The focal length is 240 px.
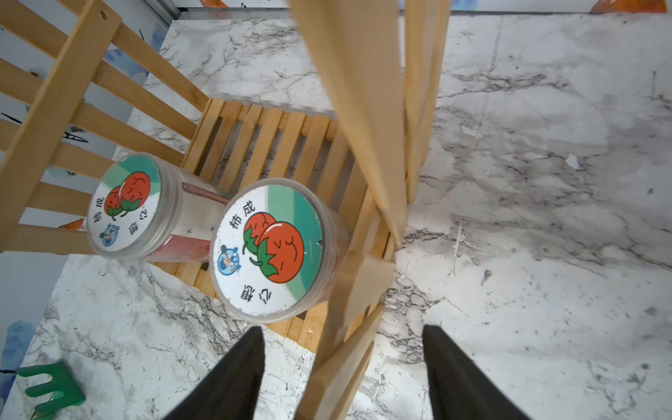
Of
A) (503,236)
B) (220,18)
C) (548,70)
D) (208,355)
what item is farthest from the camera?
(220,18)

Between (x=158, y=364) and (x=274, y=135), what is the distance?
0.28 meters

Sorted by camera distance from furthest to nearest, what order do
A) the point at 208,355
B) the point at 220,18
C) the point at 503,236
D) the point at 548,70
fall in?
the point at 220,18 > the point at 208,355 > the point at 548,70 > the point at 503,236

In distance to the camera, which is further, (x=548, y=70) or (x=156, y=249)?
(x=548, y=70)

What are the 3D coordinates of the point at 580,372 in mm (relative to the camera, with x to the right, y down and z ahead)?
(179, 113, 173)

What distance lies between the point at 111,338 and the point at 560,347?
1.558 feet

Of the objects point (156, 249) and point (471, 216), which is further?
point (471, 216)

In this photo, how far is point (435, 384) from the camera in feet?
0.28

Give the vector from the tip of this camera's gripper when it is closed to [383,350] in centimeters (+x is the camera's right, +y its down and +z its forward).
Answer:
(4.0, 6.7, 11.5)

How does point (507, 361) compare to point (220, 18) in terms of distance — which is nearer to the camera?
point (507, 361)

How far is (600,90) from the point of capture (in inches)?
8.28

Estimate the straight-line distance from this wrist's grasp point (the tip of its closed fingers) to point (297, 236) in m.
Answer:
0.06

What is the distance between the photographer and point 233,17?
375 millimetres

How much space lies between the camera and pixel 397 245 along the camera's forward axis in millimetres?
220

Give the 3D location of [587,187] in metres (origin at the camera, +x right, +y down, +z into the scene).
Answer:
(0.209, -0.016, 0.196)

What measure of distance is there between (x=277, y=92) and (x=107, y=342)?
0.37 m

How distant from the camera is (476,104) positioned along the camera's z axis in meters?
0.24

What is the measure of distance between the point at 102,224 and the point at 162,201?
0.192 ft

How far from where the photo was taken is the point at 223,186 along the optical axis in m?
0.28

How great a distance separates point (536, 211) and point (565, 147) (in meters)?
0.06

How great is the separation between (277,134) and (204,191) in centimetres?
11.3

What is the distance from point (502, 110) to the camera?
229 mm

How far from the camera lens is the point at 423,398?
19.5 centimetres

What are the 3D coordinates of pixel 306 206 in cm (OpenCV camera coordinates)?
(-1.8, -0.1, 13.9)

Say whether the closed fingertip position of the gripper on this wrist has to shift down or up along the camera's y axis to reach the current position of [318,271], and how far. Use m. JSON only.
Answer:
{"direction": "up", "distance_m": 0.018}

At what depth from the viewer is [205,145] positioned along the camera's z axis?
29.7 centimetres

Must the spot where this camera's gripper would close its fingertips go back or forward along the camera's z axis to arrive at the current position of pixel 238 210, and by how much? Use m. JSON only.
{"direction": "forward", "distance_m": 0.053}
